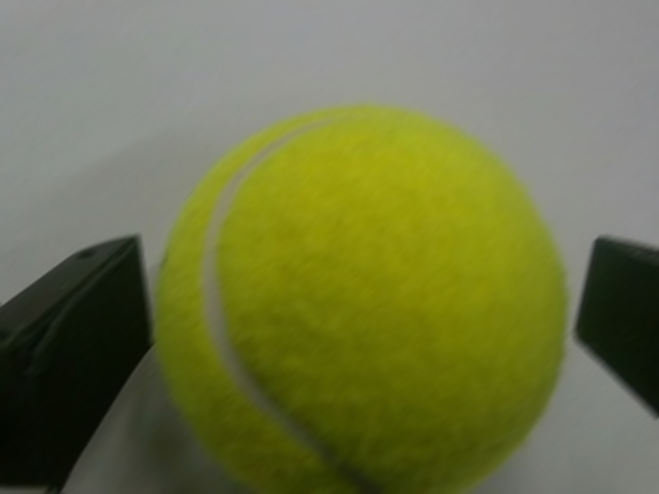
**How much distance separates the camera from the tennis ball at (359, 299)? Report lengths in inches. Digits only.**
1.9

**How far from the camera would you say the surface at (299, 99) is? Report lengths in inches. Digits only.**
5.1

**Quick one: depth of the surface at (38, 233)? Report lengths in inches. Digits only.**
4.0

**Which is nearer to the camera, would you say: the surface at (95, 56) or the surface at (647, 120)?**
surface at (95, 56)

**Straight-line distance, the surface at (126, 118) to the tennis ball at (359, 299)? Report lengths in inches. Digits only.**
3.7

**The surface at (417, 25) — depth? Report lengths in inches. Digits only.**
5.8

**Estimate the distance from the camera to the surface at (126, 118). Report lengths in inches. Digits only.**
4.5

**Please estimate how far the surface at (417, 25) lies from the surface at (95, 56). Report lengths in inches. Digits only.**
3.9

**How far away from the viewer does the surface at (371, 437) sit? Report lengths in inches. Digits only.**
2.0

